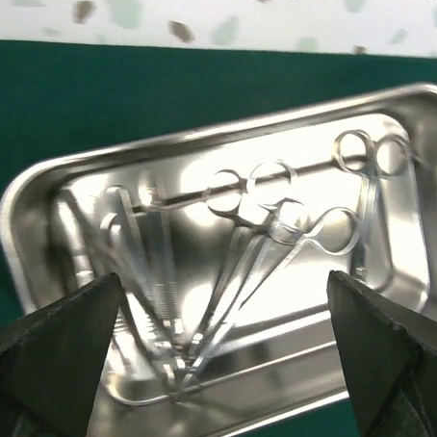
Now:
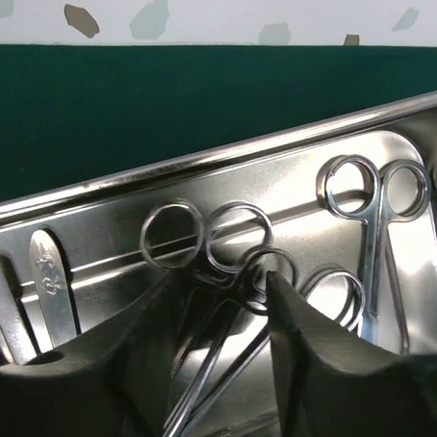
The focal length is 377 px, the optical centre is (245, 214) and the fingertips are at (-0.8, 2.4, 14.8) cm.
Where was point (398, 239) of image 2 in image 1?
[387, 190]
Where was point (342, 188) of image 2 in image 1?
[349, 153]
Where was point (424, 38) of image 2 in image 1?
[411, 50]
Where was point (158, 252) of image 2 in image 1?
[217, 191]
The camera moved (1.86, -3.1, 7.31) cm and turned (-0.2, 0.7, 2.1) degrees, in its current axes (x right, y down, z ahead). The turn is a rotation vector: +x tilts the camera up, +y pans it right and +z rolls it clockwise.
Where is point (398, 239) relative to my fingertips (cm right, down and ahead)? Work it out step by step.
In image 1: (387, 190)
Lens distortion: small
With the camera's turn undone = (387, 190) rotated by (0.2, -0.7, -2.1) degrees = (381, 184)
Shift in y = 184 - 239 = -55 px
Pixels from centre = 184 - 214 = -30 px
Depth = (focal length × move down - pixels from centre × move ahead) / shift = (377 × (-3.1) - (-30) × 7.31) / (-55) = (-1168.7 - (-219.3)) / (-55) = -949.4 / (-55) = 17.3 cm
Right of the camera = (x - centre x) × depth / focal length = (398 - 245) × 17.3 / 377 = 7.0 cm
Down from the camera = (y - centre y) × depth / focal length = (239 - 214) × 17.3 / 377 = 1.1 cm
Offset = (right, down, depth) - fingertips = (7.0, 1.1, 17.3) - (-0.8, 2.4, 14.8) = (7.8, -1.3, 2.5) cm
Between the fingers? no
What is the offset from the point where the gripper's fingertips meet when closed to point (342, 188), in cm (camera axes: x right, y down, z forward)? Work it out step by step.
In image 1: (349, 153)
Lens distortion: small
With the camera's turn undone = (349, 153) rotated by (0.2, -0.7, -2.1) degrees = (342, 148)
Shift in y = 148 - 188 = -40 px
Pixels from centre = 148 - 214 = -66 px
Depth = (focal length × move down - pixels from centre × move ahead) / shift = (377 × (-3.1) - (-66) × 7.31) / (-40) = (-1168.7 - (-482.46)) / (-40) = -686.24 / (-40) = 17.2 cm
Right of the camera = (x - centre x) × depth / focal length = (342 - 245) × 17.2 / 377 = 4.4 cm
Down from the camera = (y - centre y) × depth / focal length = (188 - 214) × 17.2 / 377 = -1.2 cm
Offset = (right, down, depth) - fingertips = (4.4, -1.2, 17.2) - (-0.8, 2.4, 14.8) = (5.2, -3.6, 2.4) cm
Between the fingers? no
